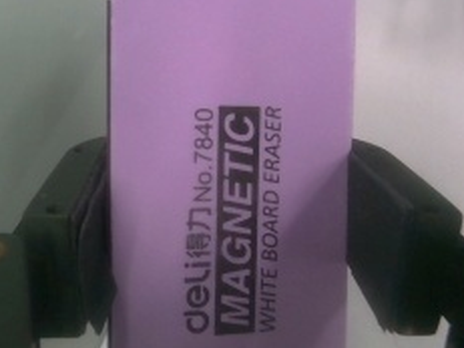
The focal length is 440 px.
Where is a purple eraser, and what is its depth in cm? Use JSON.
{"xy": [232, 21], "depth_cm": 8.2}
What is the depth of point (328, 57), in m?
0.084
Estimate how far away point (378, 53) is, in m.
0.237
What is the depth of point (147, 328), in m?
0.075
